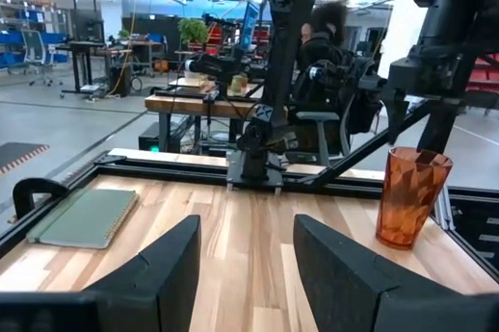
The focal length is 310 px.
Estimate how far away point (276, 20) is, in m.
0.569
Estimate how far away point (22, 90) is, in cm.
533.5
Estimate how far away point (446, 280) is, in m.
0.453
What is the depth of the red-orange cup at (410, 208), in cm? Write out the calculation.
Physical span ≈ 16.9 cm
Edge pixels: (402, 249), (422, 150)
Apparent span = √((422 - 402)² + (249 - 150)²) = 101 px
Distance = focal length · physical span / apparent span = 310 · 16.9 / 101 = 51.9 cm
